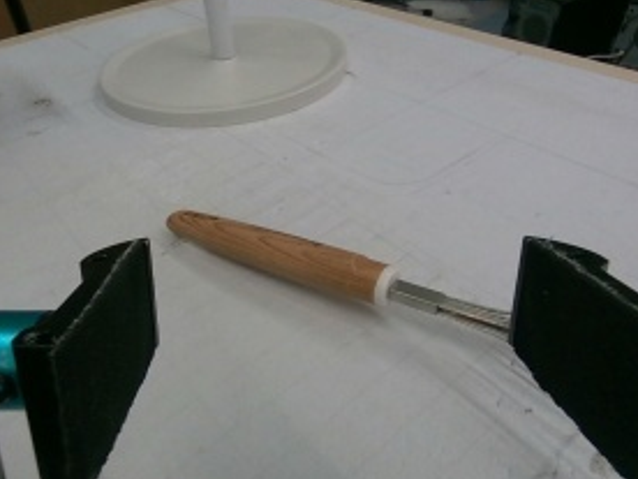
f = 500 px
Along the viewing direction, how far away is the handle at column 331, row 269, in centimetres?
It's 21 centimetres away.
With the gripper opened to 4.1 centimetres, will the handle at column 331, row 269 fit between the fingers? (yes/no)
Yes.
